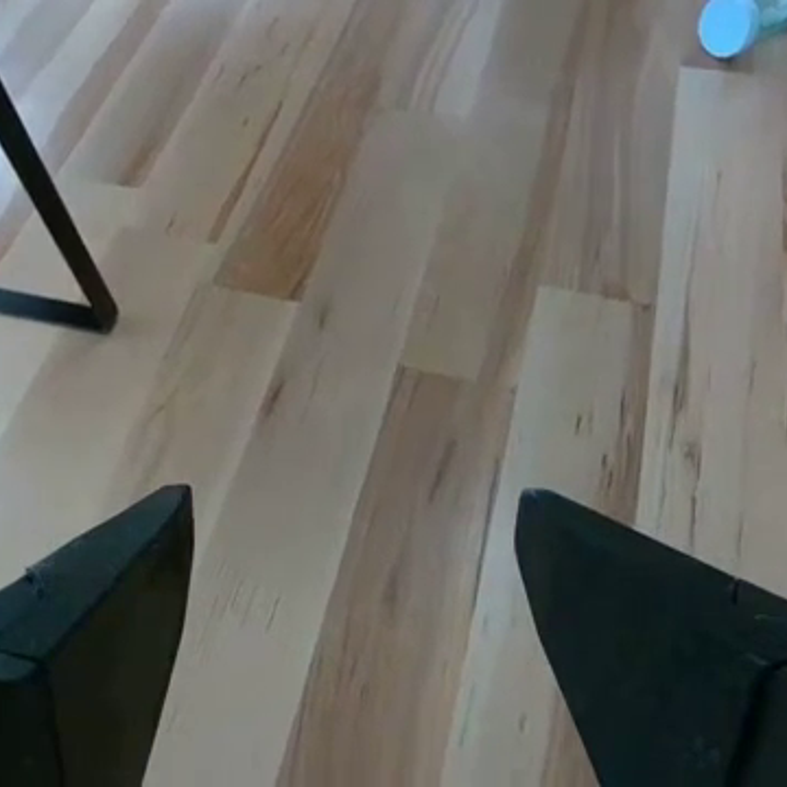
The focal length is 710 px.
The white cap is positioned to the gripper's right.
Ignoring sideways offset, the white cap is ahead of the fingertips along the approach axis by 260 millimetres.
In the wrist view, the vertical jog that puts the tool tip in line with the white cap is 102 millimetres up.
